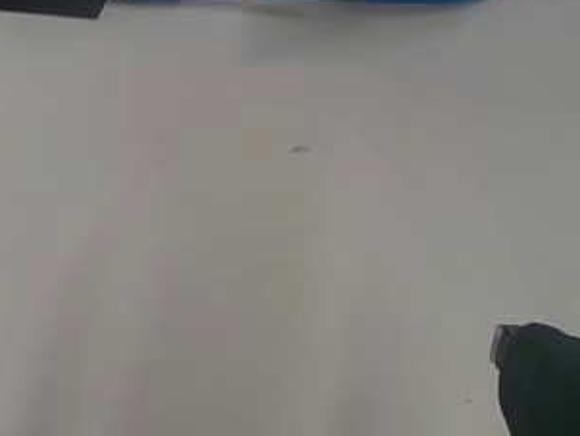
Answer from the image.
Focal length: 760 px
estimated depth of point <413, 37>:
27.7 cm.
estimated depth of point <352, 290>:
21.6 cm.
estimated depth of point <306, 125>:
25.4 cm.
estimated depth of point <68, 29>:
28.7 cm.
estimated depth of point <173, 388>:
19.4 cm.
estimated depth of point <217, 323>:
20.7 cm.
